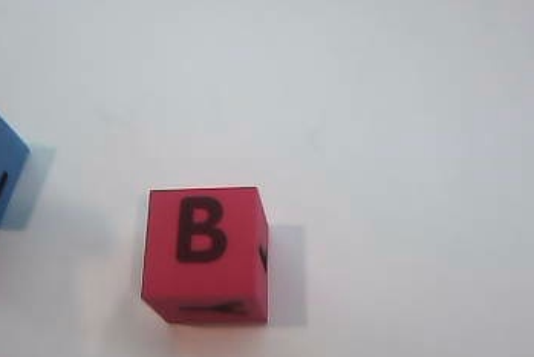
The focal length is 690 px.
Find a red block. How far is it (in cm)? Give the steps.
Position in the image: (205, 261)
Endpoints: (204, 189), (204, 324)
Size in the image = 324 - 189 = 135 px
Physical size: about 6.5 cm
Distance from the camera = focal length * physical size / size in the image = 690 * 6.5 / 135 = 33.2 cm
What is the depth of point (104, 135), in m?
0.405
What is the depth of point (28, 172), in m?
0.401
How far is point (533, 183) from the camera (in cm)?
35.2
